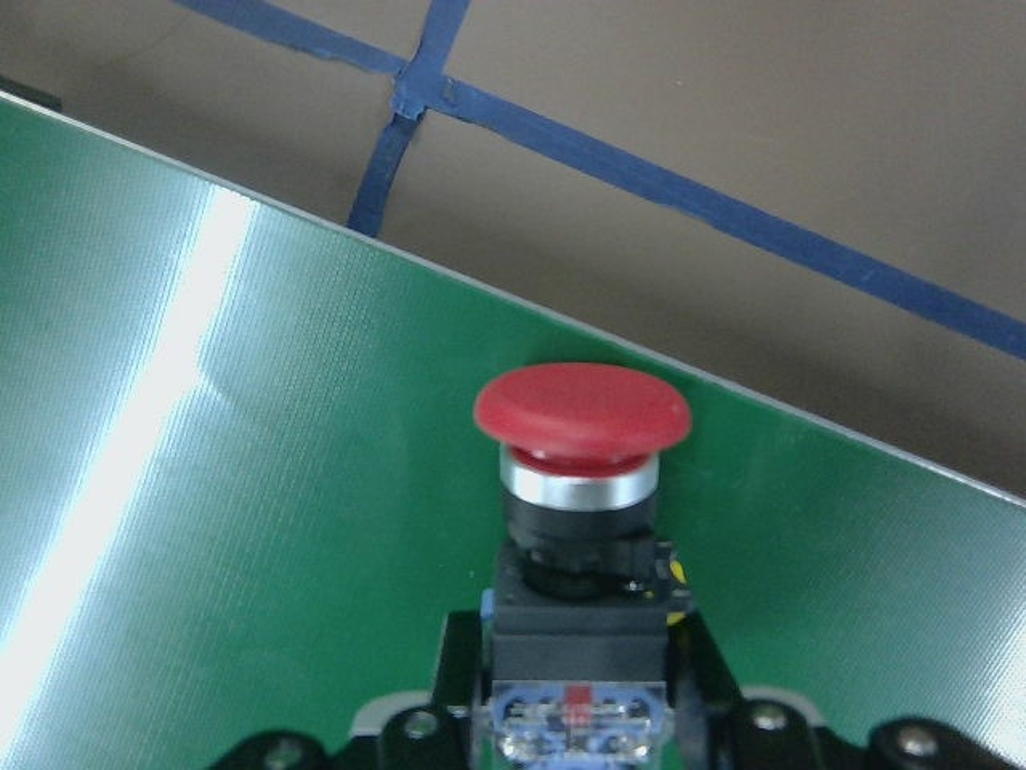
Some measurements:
Q: What is the maximum extent of the red-capped button at pixel [589, 417]?
A: Roughly 4.1cm.
Q: Estimate how far from the lens the red-capped button at pixel [589, 417] is.
A: Roughly 13.4cm.
